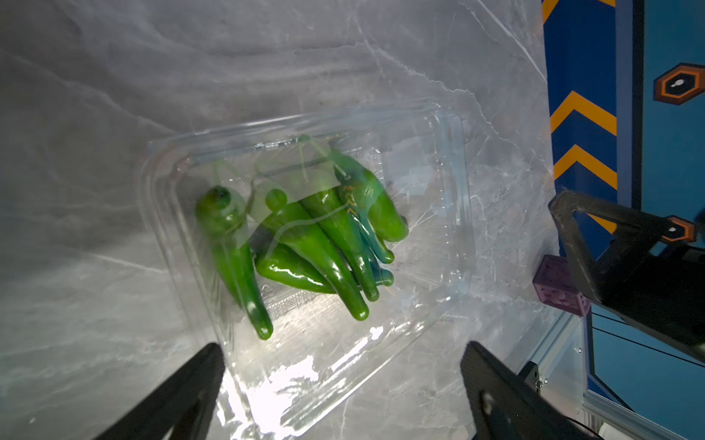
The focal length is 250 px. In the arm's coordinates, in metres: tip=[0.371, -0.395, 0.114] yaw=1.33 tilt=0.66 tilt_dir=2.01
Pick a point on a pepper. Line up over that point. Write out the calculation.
Pepper: pixel (226, 205)
Going straight down, the gripper lands at: (276, 283)
Offset right in the image ≈ -0.033 m
Offset up in the image ≈ 0.054 m
Image right, in the arm's axes = (cos(yaw), sin(yaw)) = (cos(1.33), sin(1.33)) = (0.238, 0.971)
Image up, in the arm's axes = (-sin(yaw), cos(yaw)) = (-0.971, 0.238)
Move = offset right × image right + offset up × image up = -0.033 × (0.238, 0.971) + 0.054 × (-0.971, 0.238) = (-0.060, -0.019) m
Goal = tip + move = (0.371, -0.395) + (-0.060, -0.019) = (0.311, -0.414) m
Distance to move = √((-0.060)² + (-0.019)²) = 0.063 m
Lined up already (within 0.02 m)? 0.063 ≥ 0.02, so no
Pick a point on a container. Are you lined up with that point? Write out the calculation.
Container: pixel (292, 374)
Going straight down, the gripper lands at: (276, 283)
Offset right in the image ≈ 0.012 m
Offset up in the image ≈ -0.069 m
Image right, in the arm's axes = (cos(yaw), sin(yaw)) = (cos(1.33), sin(1.33)) = (0.238, 0.971)
Image up, in the arm's axes = (-sin(yaw), cos(yaw)) = (-0.971, 0.238)
Move = offset right × image right + offset up × image up = 0.012 × (0.238, 0.971) + (-0.069) × (-0.971, 0.238) = (0.070, -0.005) m
Goal = tip + move = (0.371, -0.395) + (0.070, -0.005) = (0.441, -0.400) m
Distance to move = √(0.070² + (-0.005)²) = 0.070 m
Lined up (within 0.02 m)? 0.070 ≥ 0.02, so no
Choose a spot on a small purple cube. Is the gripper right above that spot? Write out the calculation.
Small purple cube: pixel (556, 290)
Going straight down, the gripper lands at: (276, 283)
Offset right in the image ≈ 0.405 m
Offset up in the image ≈ -0.072 m
Image right, in the arm's axes = (cos(yaw), sin(yaw)) = (cos(1.33), sin(1.33)) = (0.238, 0.971)
Image up, in the arm's axes = (-sin(yaw), cos(yaw)) = (-0.971, 0.238)
Move = offset right × image right + offset up × image up = 0.405 × (0.238, 0.971) + (-0.072) × (-0.971, 0.238) = (0.166, 0.376) m
Goal = tip + move = (0.371, -0.395) + (0.166, 0.376) = (0.537, -0.019) m
Distance to move = √(0.166² + 0.376²) = 0.411 m
Lined up (within 0.02 m)? 0.411 ≥ 0.02, so no
